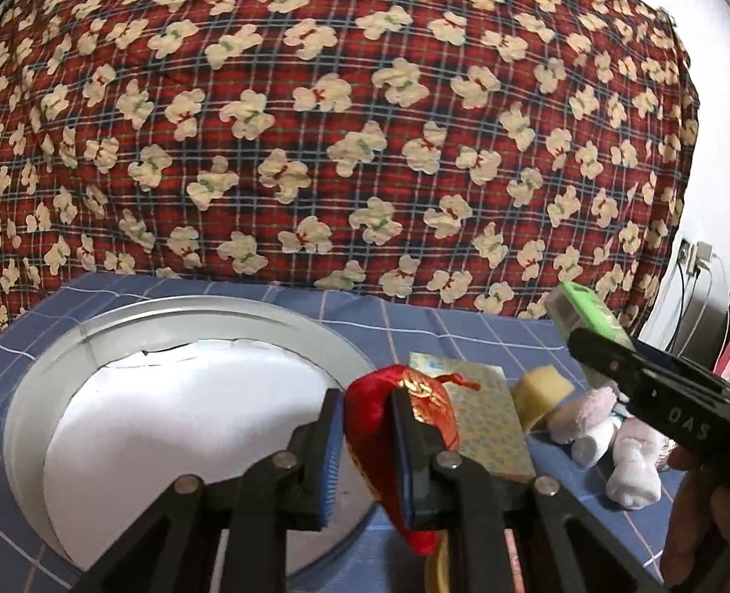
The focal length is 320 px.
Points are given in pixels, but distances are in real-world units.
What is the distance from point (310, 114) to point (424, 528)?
17.21 inches

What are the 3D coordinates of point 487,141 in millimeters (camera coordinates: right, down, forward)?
(183, -238, 423)

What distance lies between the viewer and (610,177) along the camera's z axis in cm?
46.3

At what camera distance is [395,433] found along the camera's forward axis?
0.326 ft

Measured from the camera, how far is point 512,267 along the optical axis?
0.530 meters

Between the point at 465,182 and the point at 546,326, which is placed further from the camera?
the point at 546,326

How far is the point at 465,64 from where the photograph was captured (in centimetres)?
35.8

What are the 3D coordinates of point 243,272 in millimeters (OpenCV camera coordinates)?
(-187, -39, 471)

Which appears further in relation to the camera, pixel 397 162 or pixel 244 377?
pixel 397 162

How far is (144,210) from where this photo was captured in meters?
0.397

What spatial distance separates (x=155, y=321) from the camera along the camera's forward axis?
0.262 meters

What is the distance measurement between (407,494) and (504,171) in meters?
0.496

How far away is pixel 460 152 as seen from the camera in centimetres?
42.5

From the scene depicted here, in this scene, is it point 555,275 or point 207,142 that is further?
point 555,275

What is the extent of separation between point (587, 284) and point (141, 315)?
2.428 feet

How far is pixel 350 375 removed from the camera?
0.824ft

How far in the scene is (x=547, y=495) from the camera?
57mm

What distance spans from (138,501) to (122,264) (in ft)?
1.526

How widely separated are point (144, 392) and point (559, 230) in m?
0.651

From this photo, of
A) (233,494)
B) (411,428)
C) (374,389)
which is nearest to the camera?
(233,494)

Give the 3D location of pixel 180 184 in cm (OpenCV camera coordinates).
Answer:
(-26.4, -16.5, 38.8)

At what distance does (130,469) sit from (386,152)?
450mm

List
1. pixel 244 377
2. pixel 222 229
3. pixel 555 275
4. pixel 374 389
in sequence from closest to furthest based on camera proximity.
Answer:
pixel 374 389 < pixel 244 377 < pixel 222 229 < pixel 555 275
